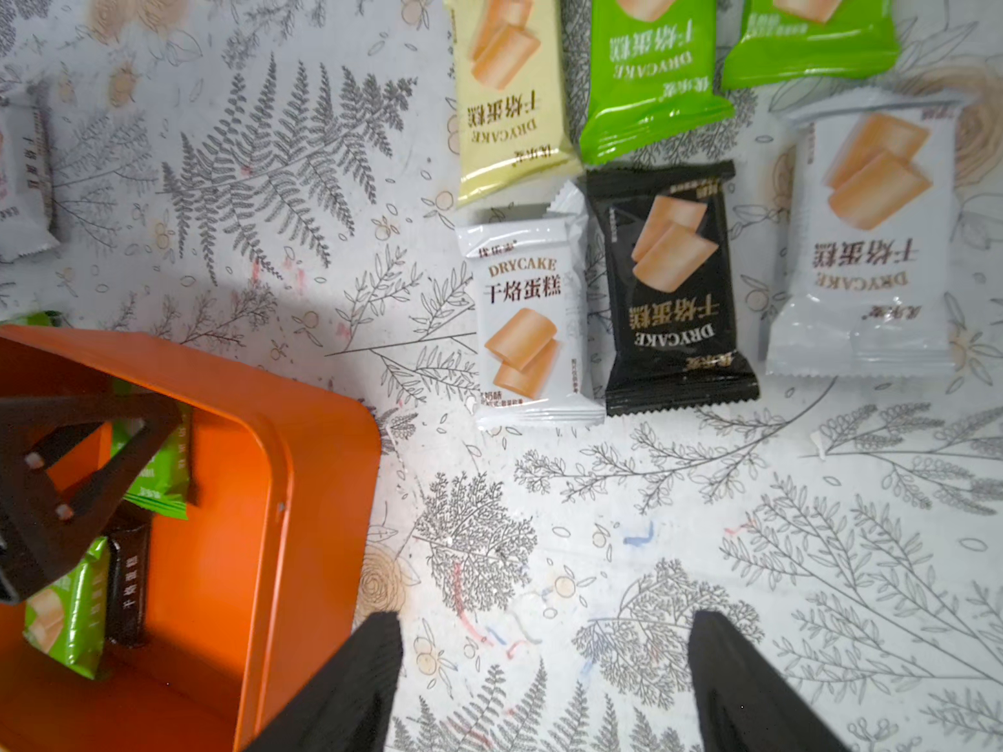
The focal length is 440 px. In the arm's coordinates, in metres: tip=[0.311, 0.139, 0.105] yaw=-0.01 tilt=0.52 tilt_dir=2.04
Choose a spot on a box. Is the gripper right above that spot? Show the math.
Box: pixel (218, 537)
Going straight down, the gripper lands at: (602, 515)
Error right in the image ≈ -0.209 m
Error up in the image ≈ -0.028 m
Image right, in the arm's axes = (cos(yaw), sin(yaw)) = (cos(-0.01), sin(-0.01)) = (1.000, -0.010)
Image up, in the arm's axes = (-sin(yaw), cos(yaw)) = (0.010, 1.000)
Move = error right · image right + error up · image up = -0.209 · (1.000, -0.010) + (-0.028) · (0.010, 1.000) = (-0.209, -0.026) m
New position = tip + move = (0.311, 0.139) + (-0.209, -0.026) = (0.102, 0.113) m
Length of the move = √((-0.209)² + (-0.026)²) = 0.211 m
Lined up (within 0.02 m)? 0.211 ≥ 0.02, so no
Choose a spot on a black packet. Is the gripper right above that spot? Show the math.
Black packet: pixel (128, 577)
Going straight down, the gripper lands at: (602, 515)
Error right in the image ≈ -0.257 m
Error up in the image ≈ -0.049 m
Image right, in the arm's axes = (cos(yaw), sin(yaw)) = (cos(-0.01), sin(-0.01)) = (1.000, -0.010)
Image up, in the arm's axes = (-sin(yaw), cos(yaw)) = (0.010, 1.000)
Move = error right · image right + error up · image up = -0.257 · (1.000, -0.010) + (-0.049) · (0.010, 1.000) = (-0.257, -0.046) m
New position = tip + move = (0.311, 0.139) + (-0.257, -0.046) = (0.054, 0.093) m
Length of the move = √((-0.257)² + (-0.046)²) = 0.261 m
Lined up (within 0.02 m)? 0.261 ≥ 0.02, so no
